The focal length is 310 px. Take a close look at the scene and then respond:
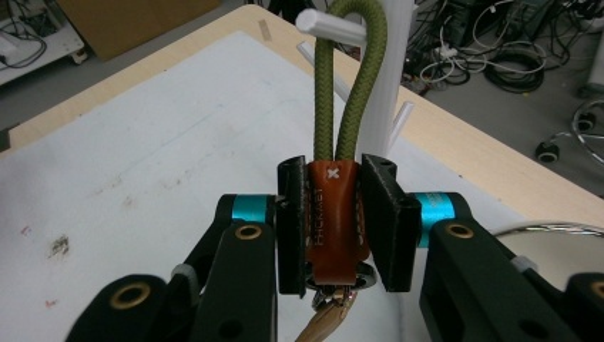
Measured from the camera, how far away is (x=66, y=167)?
36.5 cm

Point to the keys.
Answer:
[328,318]

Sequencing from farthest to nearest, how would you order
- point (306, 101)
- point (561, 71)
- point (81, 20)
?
point (81, 20) → point (561, 71) → point (306, 101)

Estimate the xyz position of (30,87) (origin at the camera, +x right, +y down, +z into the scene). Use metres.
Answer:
(-1.375, -0.419, 1.557)

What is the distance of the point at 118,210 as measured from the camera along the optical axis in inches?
12.71

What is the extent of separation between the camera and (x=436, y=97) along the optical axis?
4.088ft

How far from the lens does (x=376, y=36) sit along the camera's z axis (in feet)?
0.316

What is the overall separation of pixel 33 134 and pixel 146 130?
0.184 metres

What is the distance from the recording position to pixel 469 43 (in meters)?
1.373

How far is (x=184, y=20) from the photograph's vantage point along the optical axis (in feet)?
5.644

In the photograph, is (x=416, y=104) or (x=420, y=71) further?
(x=420, y=71)

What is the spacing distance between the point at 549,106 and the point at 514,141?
235mm

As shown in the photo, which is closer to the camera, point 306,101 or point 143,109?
point 306,101

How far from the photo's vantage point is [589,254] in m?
0.157

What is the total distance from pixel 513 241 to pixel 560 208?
17.0 centimetres

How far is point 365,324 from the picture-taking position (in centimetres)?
23.9

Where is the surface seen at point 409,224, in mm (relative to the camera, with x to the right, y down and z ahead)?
(26, 13, 75)

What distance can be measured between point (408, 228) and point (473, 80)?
4.702ft
